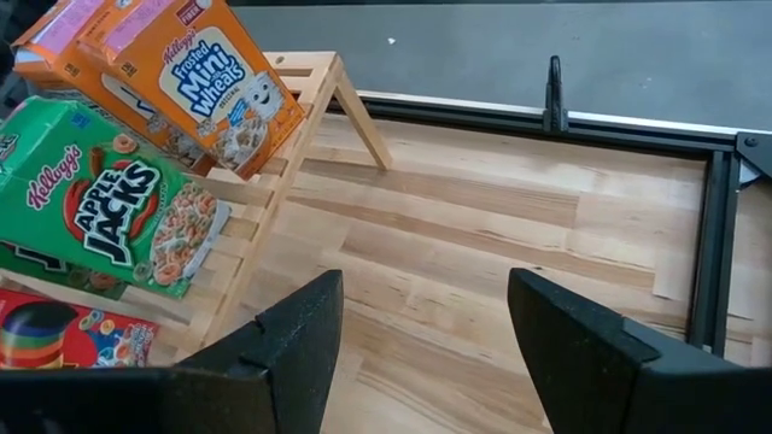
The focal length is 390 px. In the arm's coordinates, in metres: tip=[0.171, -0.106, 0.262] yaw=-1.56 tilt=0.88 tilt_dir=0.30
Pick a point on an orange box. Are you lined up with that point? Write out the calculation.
Orange box: pixel (175, 46)
Where the gripper would land if lowered straight down: (510, 375)
Error right in the picture ~ -0.140 m
Error up in the picture ~ 0.151 m
Picture right, in the arm's axes = (cos(yaw), sin(yaw)) = (cos(-1.56), sin(-1.56)) = (0.011, -1.000)
Picture up, in the arm's axes = (-sin(yaw), cos(yaw)) = (1.000, 0.011)
Move = error right * picture right + error up * picture up = -0.140 * (0.011, -1.000) + 0.151 * (1.000, 0.011) = (0.149, 0.142) m
Target = tip + move = (0.171, -0.106) + (0.149, 0.142) = (0.320, 0.036) m
Distance to move = sqrt(0.149**2 + 0.142**2) = 0.206 m
Lined up (within 0.02 m)? 0.206 >= 0.02, so no
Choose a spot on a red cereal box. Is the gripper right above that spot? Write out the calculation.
Red cereal box: pixel (57, 335)
Where the gripper would land if lowered straight down: (510, 375)
Error right in the picture ~ -0.216 m
Error up in the picture ~ 0.004 m
Picture right, in the arm's axes = (cos(yaw), sin(yaw)) = (cos(-1.56), sin(-1.56)) = (0.011, -1.000)
Picture up, in the arm's axes = (-sin(yaw), cos(yaw)) = (1.000, 0.011)
Move = error right * picture right + error up * picture up = -0.216 * (0.011, -1.000) + 0.004 * (1.000, 0.011) = (0.002, 0.216) m
Target = tip + move = (0.171, -0.106) + (0.002, 0.216) = (0.173, 0.110) m
Distance to move = sqrt(0.002**2 + 0.216**2) = 0.216 m
Lined up (within 0.02 m)? 0.216 >= 0.02, so no
